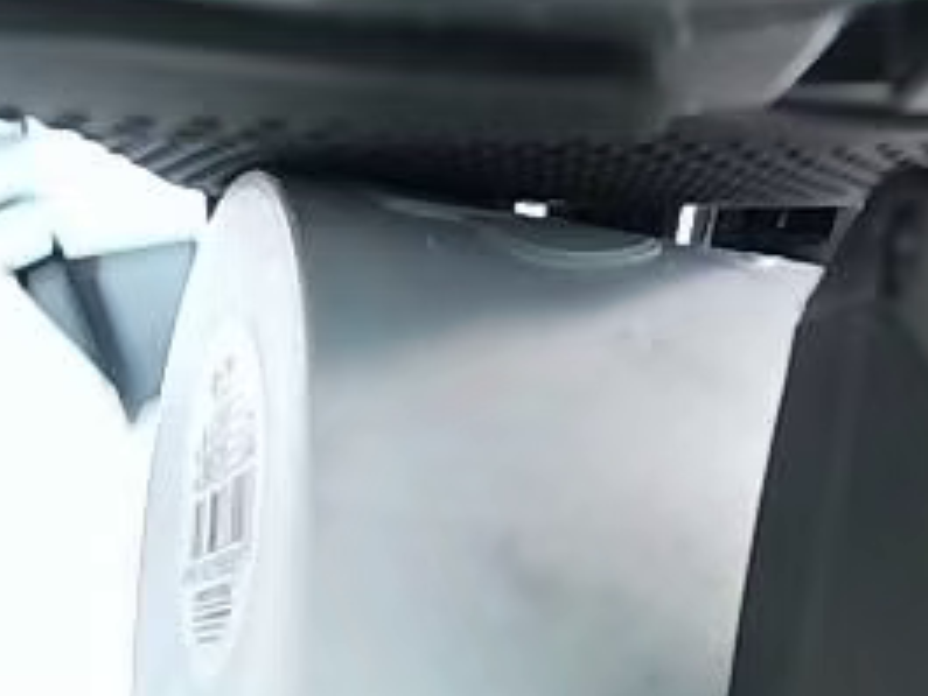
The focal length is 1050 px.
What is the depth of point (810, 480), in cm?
6.4
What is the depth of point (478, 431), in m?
0.076
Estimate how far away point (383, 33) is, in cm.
5.7
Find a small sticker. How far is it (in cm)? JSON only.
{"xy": [229, 410], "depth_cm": 8.8}
